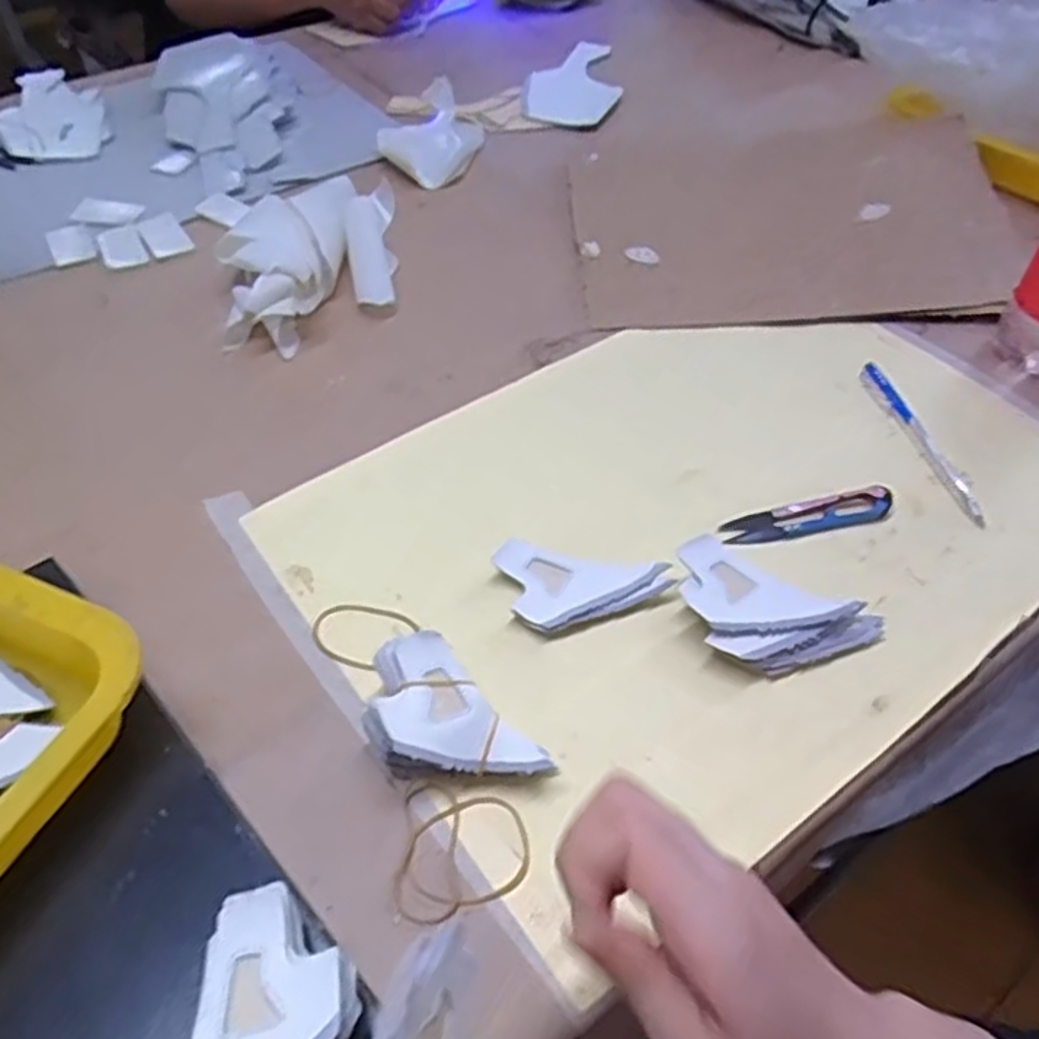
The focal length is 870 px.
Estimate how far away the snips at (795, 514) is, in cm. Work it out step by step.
Edge pixels: (719, 536), (893, 500)
True size ≈ 10.2 cm
Size in the image = √((893 - 719)² + (536 - 500)²) = 178 px
Distance = focal length · true size / size in the image = 870 · 10.2 / 178 = 49.9 cm
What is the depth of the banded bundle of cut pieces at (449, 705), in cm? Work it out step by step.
Edge pixels: (398, 635), (527, 776)
True size ≈ 8.7 cm
Size in the image = √((527 - 398)² + (776 - 635)²) = 191 px
Distance = focal length · true size / size in the image = 870 · 8.7 / 191 = 39.6 cm
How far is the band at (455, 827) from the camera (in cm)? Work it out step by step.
Edge pixels: (431, 782), (431, 926)
True size ≈ 6.1 cm
Size in the image = 926 - 782 = 144 px
Distance = focal length · true size / size in the image = 870 · 6.1 / 144 = 36.9 cm
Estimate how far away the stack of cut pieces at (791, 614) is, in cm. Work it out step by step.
Edge pixels: (678, 551), (879, 640)
True size ≈ 11.2 cm
Size in the image = √((879 - 678)² + (640 - 551)²) = 220 px
Distance = focal length · true size / size in the image = 870 · 11.2 / 220 = 44.3 cm
